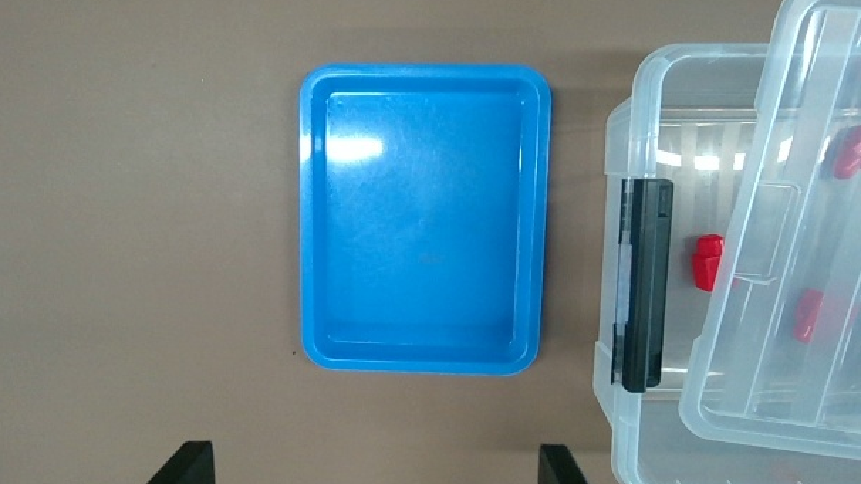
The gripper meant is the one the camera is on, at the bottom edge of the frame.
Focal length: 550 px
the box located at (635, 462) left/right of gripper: right
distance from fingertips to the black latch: 35 centimetres
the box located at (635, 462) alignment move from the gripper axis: right 21 centimetres, down 14 centimetres
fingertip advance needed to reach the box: 31 centimetres
